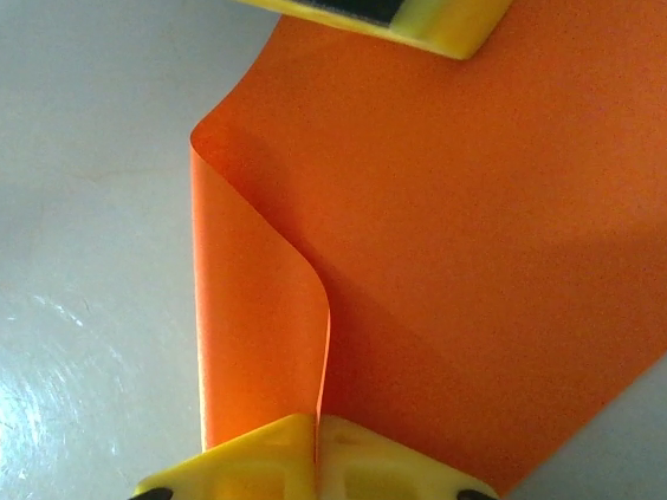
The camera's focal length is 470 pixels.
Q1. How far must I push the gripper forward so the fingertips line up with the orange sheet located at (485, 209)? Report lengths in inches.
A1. 0.5 in

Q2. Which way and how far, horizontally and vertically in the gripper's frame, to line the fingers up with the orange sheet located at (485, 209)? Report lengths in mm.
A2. 31 mm to the right, 44 mm up

